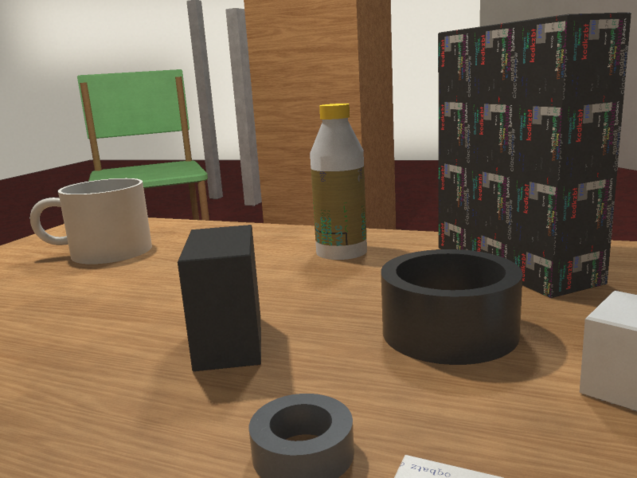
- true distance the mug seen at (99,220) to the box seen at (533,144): 44.0 centimeters
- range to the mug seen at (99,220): 61.7 centimeters
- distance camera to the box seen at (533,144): 45.8 centimeters
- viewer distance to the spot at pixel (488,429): 30.7 centimeters
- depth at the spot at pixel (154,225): 77.9 centimeters
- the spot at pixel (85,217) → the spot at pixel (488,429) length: 47.7 centimeters
